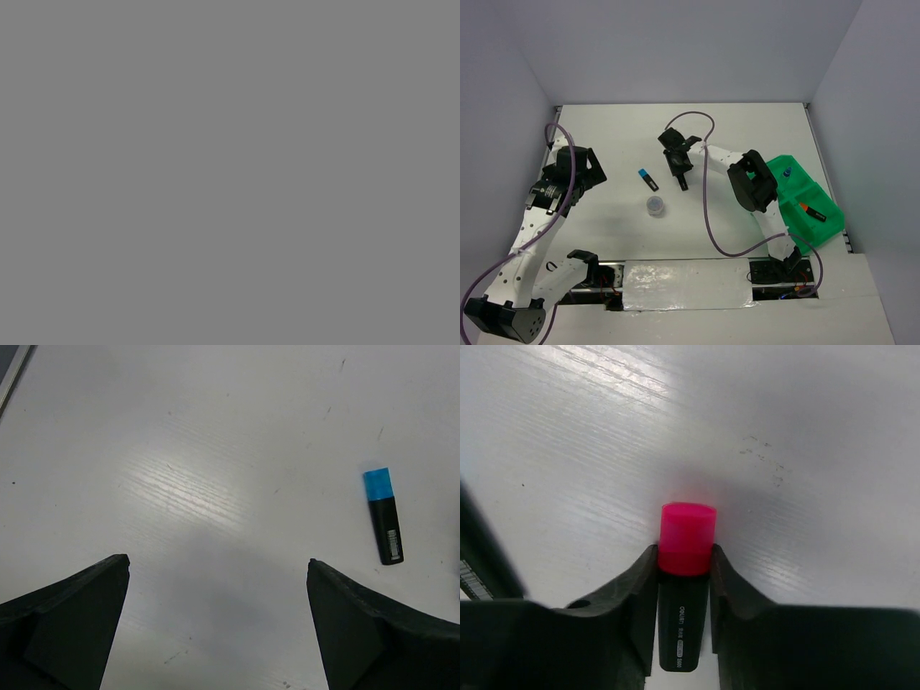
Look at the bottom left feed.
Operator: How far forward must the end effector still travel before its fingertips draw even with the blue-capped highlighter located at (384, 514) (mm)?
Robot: Estimated 153 mm.
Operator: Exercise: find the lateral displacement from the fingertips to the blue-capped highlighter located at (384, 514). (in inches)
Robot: Close to 6.8 in right.
